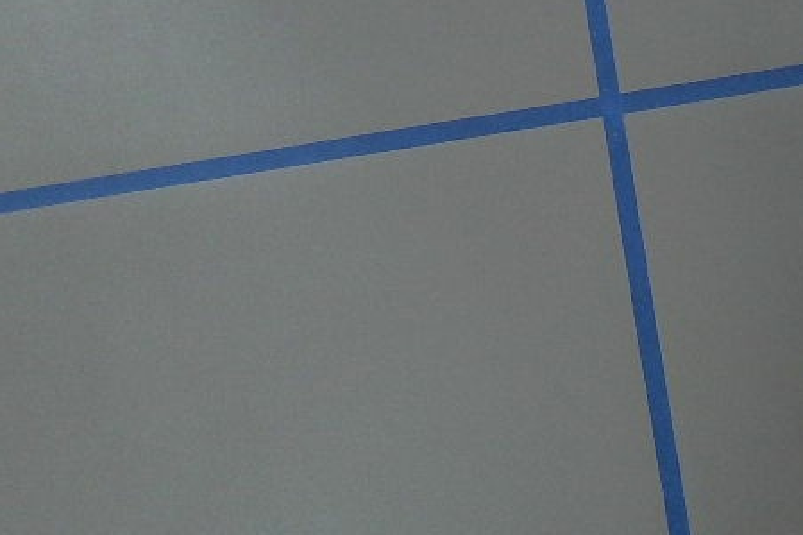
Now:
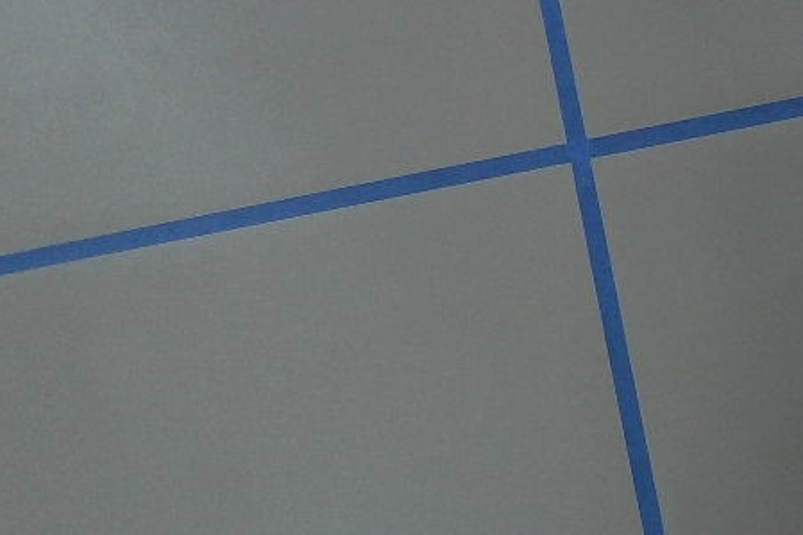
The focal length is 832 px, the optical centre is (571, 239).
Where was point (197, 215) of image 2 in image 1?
[213, 157]
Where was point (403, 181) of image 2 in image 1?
[428, 130]
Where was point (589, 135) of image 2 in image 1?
[622, 89]
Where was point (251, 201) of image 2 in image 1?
[269, 144]
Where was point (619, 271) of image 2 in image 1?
[648, 231]
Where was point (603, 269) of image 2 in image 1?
[632, 228]
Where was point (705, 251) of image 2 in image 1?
[738, 214]
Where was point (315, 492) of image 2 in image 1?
[327, 447]
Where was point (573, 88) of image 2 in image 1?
[607, 40]
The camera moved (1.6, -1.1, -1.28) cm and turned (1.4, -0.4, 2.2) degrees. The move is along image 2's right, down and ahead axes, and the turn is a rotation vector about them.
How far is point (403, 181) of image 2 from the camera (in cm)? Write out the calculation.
Match in image 1: (428, 130)
Lens distortion: small
With the camera's turn undone = (428, 130) rotated by (-1.4, 0.4, -2.2) degrees = (431, 156)
Parallax in x = 431 − 403 = 28 px
Pixels from centre = 431 − 571 = -140 px
Depth = (focal length × move right − pixels from centre × move ahead) / parallax = (832 × 1.6 − (-140) × (-1.28)) / 28 = (1331.2 − 179.2) / 28 = 1152 / 28 = 41.1 cm
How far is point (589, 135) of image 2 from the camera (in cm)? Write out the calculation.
Match in image 1: (622, 89)
Lens distortion: small
With the camera's turn undone = (622, 89) rotated by (-1.4, 0.4, -2.2) degrees = (622, 108)
Parallax in x = 622 − 589 = 33 px
Pixels from centre = 622 − 571 = 51 px
Depth = (focal length × move right − pixels from centre × move ahead) / parallax = (832 × 1.6 − 51 × (-1.28)) / 33 = (1331.2 − (-65.28)) / 33 = 1396.48 / 33 = 42.3 cm
